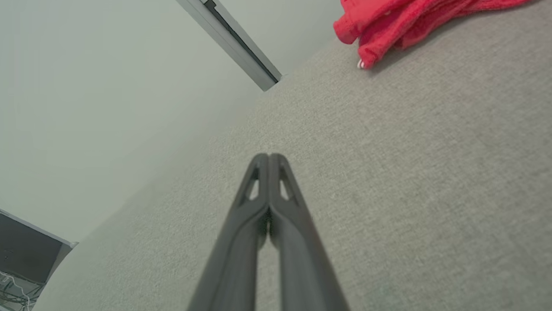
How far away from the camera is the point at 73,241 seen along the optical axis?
1099mm

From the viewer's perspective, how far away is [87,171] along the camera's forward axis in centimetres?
88.5

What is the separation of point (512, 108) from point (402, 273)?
115 millimetres

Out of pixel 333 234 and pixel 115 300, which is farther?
pixel 115 300

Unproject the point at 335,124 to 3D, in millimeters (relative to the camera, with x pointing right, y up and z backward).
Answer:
(52, 28, -256)

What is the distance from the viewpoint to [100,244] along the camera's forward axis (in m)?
0.49

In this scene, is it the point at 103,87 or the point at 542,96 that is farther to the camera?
the point at 103,87

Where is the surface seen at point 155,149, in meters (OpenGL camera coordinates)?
(-0.353, 0.019, -0.846)

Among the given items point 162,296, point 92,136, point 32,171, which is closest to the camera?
point 162,296

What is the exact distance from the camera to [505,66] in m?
0.18

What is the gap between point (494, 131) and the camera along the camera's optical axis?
0.16 meters

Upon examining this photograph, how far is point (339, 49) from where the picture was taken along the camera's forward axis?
359 mm

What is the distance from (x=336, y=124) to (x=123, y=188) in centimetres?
88.8

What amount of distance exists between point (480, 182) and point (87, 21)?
30.07 inches

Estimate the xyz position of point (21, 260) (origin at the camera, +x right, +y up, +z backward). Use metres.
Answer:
(-1.688, -0.696, -1.864)

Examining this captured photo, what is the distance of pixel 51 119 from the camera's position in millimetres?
764

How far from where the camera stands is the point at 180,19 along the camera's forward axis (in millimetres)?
626

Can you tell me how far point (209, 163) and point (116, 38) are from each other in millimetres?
468

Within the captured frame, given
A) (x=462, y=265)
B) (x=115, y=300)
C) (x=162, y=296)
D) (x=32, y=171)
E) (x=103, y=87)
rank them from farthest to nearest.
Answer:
(x=32, y=171)
(x=103, y=87)
(x=115, y=300)
(x=162, y=296)
(x=462, y=265)

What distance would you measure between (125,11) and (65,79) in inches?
9.70

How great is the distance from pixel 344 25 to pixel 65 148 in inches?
35.06

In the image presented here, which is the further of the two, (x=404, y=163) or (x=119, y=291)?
(x=119, y=291)

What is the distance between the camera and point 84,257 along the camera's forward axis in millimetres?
501
